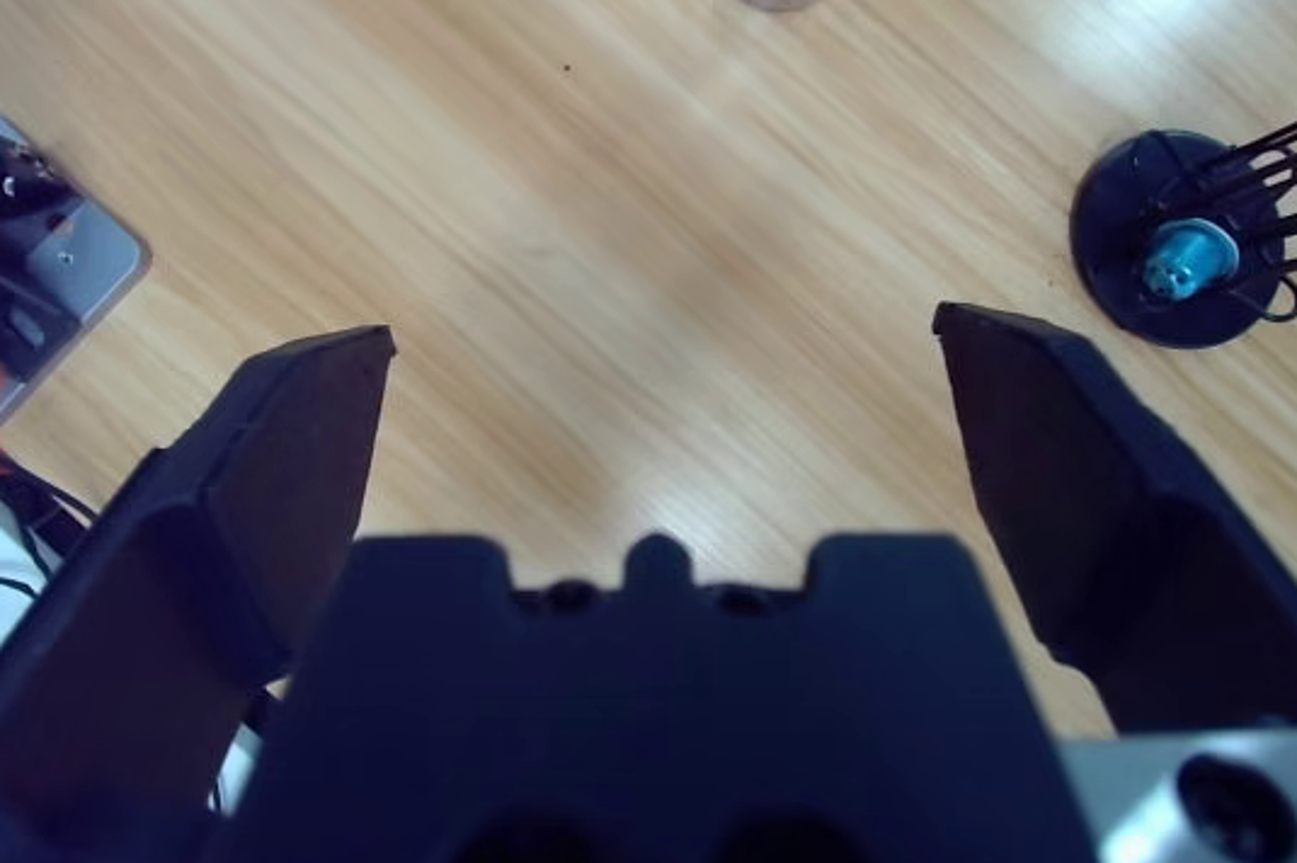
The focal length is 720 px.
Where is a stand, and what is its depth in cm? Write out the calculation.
Location: (1113, 221)
Edge pixels: (1237, 145), (1277, 320)
Span in the image = sqrt((1277 - 1237)^2 + (320 - 145)^2) = 180 px
Physical span ≈ 9.2 cm
Distance = focal length * physical span / span in the image = 720 * 9.2 / 180 = 36.8 cm
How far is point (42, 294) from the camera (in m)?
0.31
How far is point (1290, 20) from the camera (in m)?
0.38
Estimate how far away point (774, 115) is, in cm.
35.7
